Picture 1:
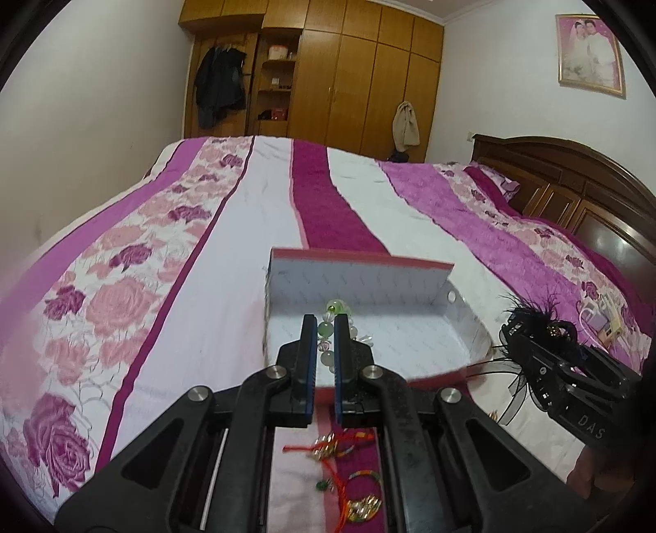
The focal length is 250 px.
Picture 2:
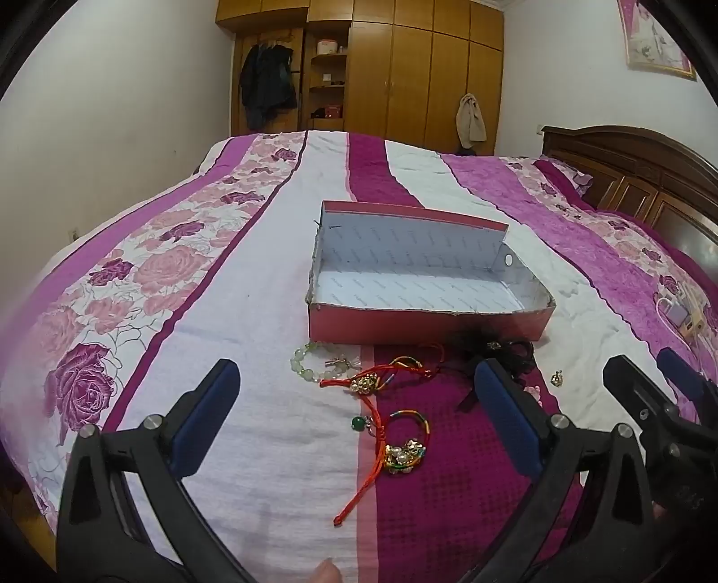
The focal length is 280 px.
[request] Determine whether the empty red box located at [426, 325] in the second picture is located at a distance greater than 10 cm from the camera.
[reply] yes
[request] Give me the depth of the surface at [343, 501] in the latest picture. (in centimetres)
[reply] 13.5 cm
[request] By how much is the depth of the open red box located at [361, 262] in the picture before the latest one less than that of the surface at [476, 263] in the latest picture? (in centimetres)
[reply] 6.6 cm
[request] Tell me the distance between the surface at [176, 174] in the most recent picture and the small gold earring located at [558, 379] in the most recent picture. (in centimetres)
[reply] 261.8 cm
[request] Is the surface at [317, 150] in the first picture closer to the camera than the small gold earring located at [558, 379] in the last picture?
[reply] no
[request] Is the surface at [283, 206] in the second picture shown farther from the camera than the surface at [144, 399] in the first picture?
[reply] yes
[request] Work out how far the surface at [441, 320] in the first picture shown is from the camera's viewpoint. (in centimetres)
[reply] 35.9 cm
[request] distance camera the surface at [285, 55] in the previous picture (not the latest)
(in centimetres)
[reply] 209.6 cm
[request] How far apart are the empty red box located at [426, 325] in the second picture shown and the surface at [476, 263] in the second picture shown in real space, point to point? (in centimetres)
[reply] 21.1 cm
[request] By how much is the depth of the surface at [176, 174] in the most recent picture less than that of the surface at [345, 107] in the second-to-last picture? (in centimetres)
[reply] 39.3 cm
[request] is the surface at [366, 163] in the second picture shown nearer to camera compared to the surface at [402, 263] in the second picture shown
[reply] no
